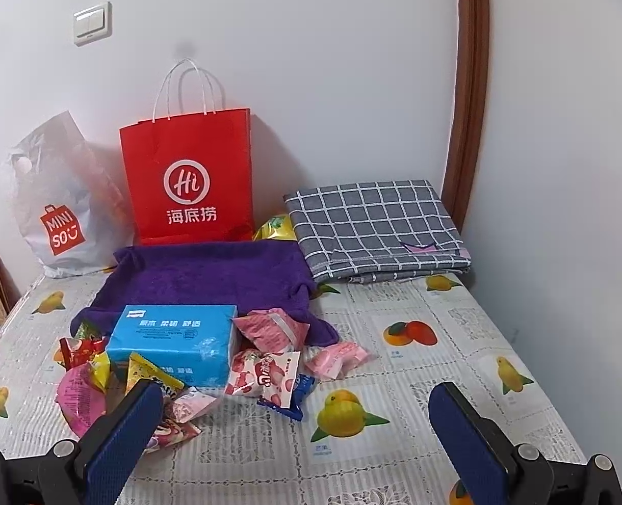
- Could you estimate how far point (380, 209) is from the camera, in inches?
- It's 25.1 inches away.
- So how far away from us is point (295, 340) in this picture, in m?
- It's roughly 0.362 metres from the lens.
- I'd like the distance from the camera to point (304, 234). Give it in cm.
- Roughly 56.2 centimetres from the viewpoint.
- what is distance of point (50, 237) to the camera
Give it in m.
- It's 0.463 metres away.
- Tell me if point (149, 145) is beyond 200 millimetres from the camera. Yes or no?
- yes
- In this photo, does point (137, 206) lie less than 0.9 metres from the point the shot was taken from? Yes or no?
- yes
